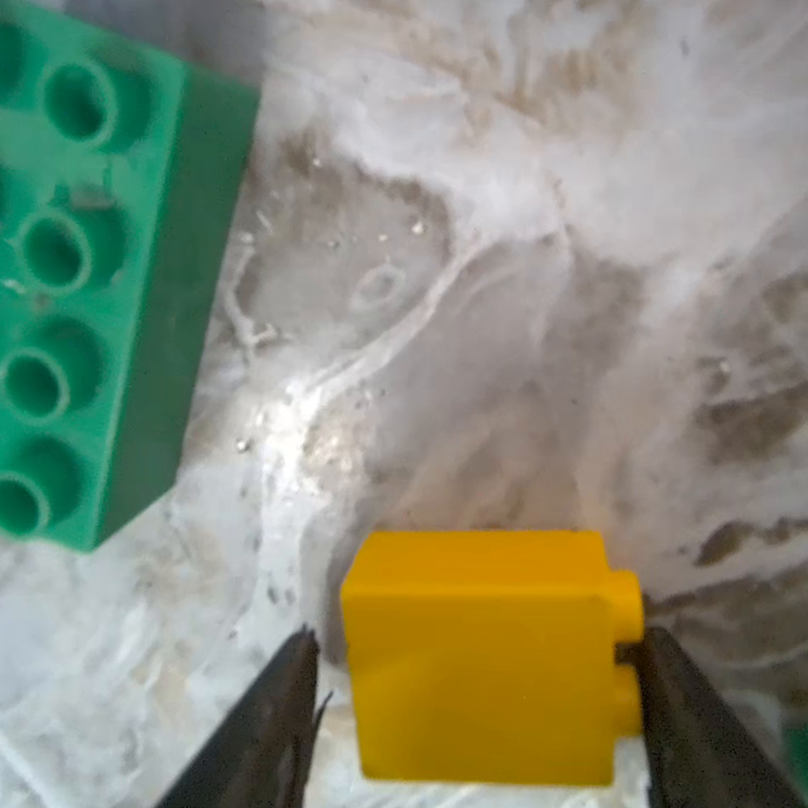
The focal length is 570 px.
Query: Hey, how wide's the yellow lego near (x=487, y=623) (mm)? A rough figure will do.
Result: Around 38 mm.
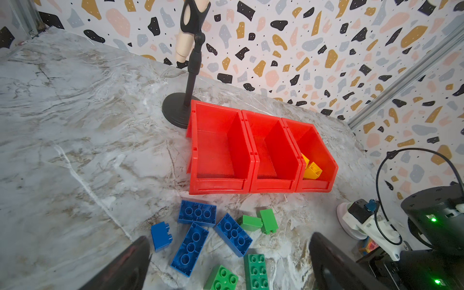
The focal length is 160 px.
Query: Hey, how wide's the blue lego near (x=228, y=228) (mm)? A rough figure will do.
Result: Around 38 mm.
